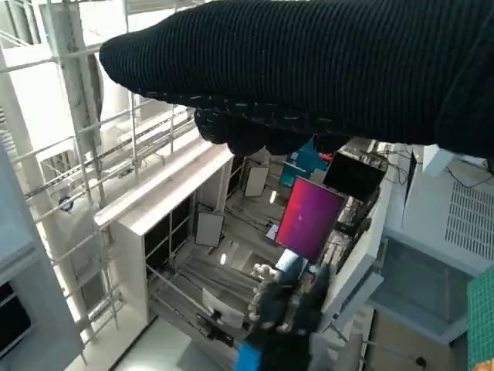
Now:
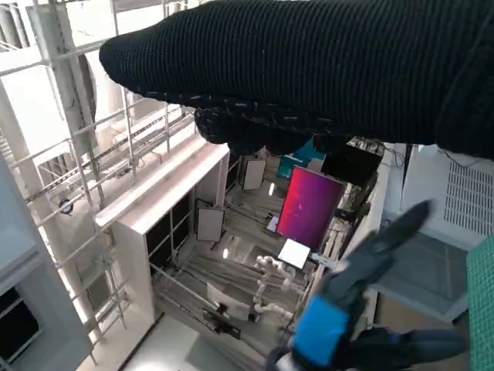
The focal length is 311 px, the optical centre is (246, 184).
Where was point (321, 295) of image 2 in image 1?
moved
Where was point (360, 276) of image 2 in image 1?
moved
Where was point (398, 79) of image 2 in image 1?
on the gripper
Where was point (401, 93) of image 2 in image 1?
on the gripper
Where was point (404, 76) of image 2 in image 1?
on the gripper
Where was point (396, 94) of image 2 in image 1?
on the gripper
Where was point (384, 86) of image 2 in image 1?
on the gripper
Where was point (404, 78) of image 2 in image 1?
on the gripper
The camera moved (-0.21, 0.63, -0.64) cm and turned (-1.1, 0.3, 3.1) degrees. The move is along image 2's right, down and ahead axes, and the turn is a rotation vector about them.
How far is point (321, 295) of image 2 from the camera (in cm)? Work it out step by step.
Same point in image 1: it moved, so can't triangulate
Estimated depth ≈ 22.7 cm
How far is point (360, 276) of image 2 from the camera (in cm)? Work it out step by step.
Same point in image 1: it moved, so can't triangulate
Estimated depth ≈ 22.1 cm
